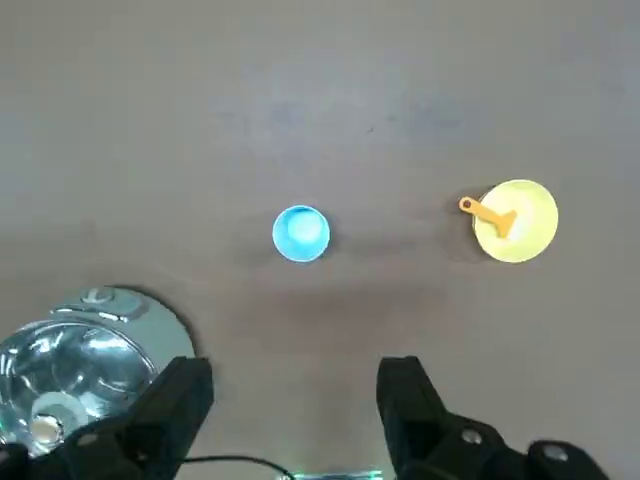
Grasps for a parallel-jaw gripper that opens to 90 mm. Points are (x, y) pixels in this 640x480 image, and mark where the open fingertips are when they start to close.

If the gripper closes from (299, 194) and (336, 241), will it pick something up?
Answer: Yes

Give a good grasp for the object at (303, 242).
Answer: [[276, 216], [330, 240]]

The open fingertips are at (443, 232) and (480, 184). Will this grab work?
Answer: No

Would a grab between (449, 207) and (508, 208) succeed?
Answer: Yes

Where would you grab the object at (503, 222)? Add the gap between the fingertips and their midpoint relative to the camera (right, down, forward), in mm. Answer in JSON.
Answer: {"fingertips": [[480, 256], [514, 209]], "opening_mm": 87, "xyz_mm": [266, -16, 588]}

